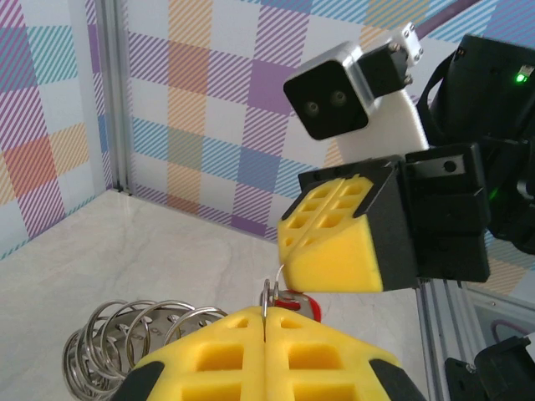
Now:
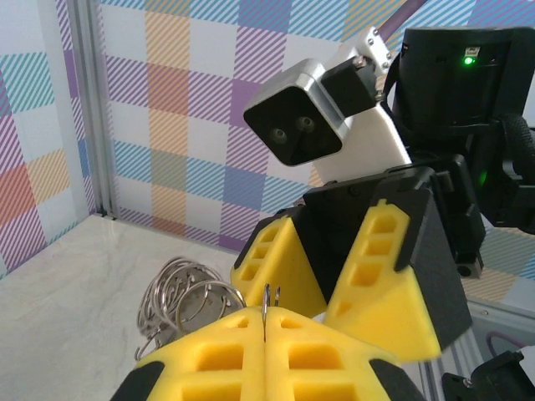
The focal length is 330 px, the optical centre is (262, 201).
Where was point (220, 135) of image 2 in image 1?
[237, 116]
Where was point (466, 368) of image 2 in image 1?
[470, 353]
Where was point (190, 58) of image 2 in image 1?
[211, 37]
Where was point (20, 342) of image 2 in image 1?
[42, 303]
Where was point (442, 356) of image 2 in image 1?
[446, 342]
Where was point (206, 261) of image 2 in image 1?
[217, 240]
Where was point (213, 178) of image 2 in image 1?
[228, 158]
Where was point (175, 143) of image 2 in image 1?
[192, 122]
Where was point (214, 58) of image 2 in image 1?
[235, 38]
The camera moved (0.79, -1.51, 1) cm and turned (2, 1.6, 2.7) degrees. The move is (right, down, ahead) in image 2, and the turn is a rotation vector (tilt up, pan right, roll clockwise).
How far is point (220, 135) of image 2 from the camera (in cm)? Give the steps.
Match in image 1: (237, 116)
Lens distortion: small
Without the rotation = (237, 116) rotated by (-2, -1.6, -2.7) degrees = (224, 129)
Parallax in y = 129 - 135 = -6 px, too small to triangulate
Depth ≈ 66.2 cm
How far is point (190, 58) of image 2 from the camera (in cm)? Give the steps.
Match in image 1: (211, 37)
Lens distortion: small
Without the rotation = (211, 37) rotated by (-2, -1.6, -2.7) degrees = (195, 53)
Parallax in x = 195 - 190 = 5 px, too small to triangulate
Depth ≈ 60.7 cm
